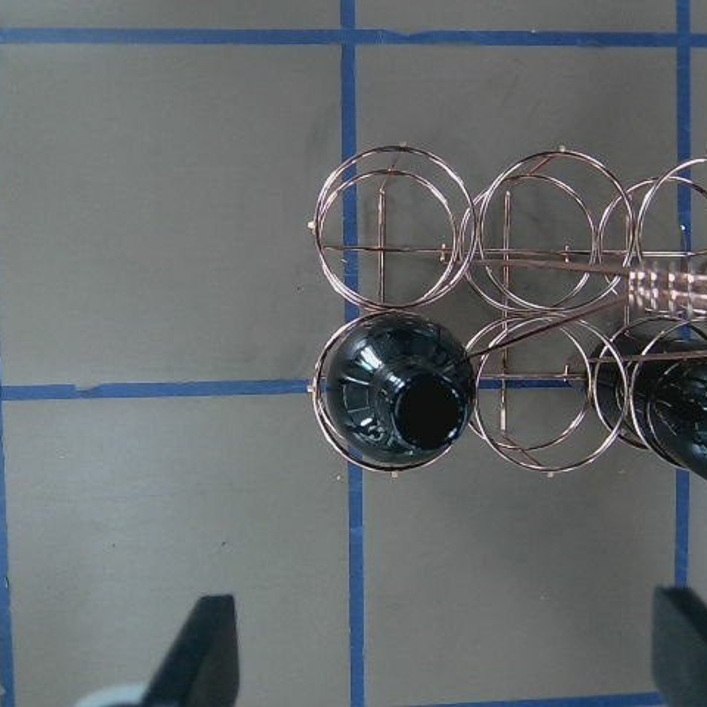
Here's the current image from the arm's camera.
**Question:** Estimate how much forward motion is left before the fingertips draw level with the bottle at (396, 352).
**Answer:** 0.145 m along the approach axis.

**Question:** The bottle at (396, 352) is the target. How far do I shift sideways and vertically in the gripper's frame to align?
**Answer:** Move 0.009 m left and 0.046 m up.

